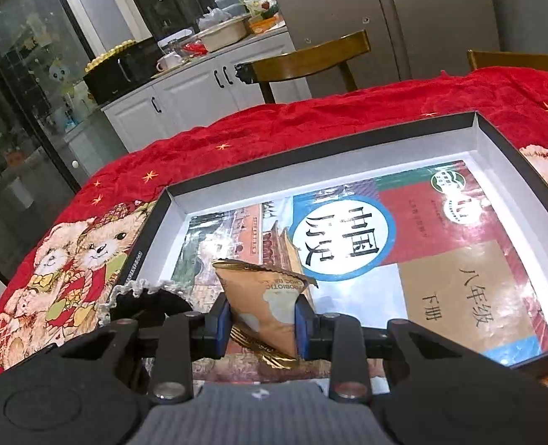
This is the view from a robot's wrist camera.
Input: What's the range from the camera to the spot at <121, 169>? Round it. Use a full sentence.
Output: Relative to the camera, the spot at <121, 169> sits at a depth of 54 centimetres.
Input: Which object has the greater depth, the box at <324, 152> or the scrunchie at <148, 299>? Use a full sentence.
Output: Of the box at <324, 152> and the scrunchie at <148, 299>, the one farther from the camera is the box.
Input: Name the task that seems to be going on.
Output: gripping a crumpled brown scrap
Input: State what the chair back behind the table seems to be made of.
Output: wood
Input: Depth of the spot at <424, 252> from the viewer? Round it. Use a full sentence.
Output: The z-distance from the camera to the spot at <424, 252> is 19 centimetres.
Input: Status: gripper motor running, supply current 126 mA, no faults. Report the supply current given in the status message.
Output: 126 mA
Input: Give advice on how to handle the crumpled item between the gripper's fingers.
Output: grip it lightly to avoid tearing
